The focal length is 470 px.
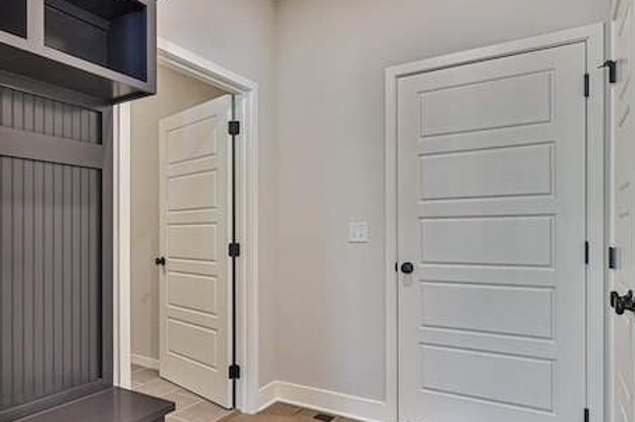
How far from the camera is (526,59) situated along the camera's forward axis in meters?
2.43

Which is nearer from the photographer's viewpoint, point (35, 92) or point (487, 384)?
point (35, 92)

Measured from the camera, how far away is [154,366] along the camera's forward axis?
3.74 metres

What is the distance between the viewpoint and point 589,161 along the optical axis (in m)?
2.26

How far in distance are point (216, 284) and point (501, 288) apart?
169 centimetres

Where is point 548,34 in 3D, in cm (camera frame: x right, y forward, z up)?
(110, 238, 84)

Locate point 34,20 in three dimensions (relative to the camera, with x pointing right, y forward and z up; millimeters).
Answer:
(-851, 1376, 572)

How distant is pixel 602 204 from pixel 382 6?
1586mm

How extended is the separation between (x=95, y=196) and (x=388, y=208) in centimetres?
157

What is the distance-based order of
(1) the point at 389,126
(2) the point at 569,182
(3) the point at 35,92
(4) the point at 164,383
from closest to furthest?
(3) the point at 35,92, (2) the point at 569,182, (1) the point at 389,126, (4) the point at 164,383

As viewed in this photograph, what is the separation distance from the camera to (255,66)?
2979 mm

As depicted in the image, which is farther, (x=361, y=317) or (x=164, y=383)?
(x=164, y=383)

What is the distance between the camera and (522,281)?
2395 mm

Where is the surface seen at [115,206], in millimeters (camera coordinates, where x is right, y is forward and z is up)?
(-880, 1981, 21)

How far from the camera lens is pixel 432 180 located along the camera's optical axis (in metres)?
2.62

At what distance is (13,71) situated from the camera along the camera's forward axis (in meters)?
1.55

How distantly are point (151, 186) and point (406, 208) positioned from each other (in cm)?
227

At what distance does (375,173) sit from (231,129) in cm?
94

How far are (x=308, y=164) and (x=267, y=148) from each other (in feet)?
0.96

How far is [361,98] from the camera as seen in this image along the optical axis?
286 centimetres

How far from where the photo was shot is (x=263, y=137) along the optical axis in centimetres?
304

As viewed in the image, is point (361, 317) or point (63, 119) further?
point (361, 317)

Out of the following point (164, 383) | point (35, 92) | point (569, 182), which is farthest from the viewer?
point (164, 383)
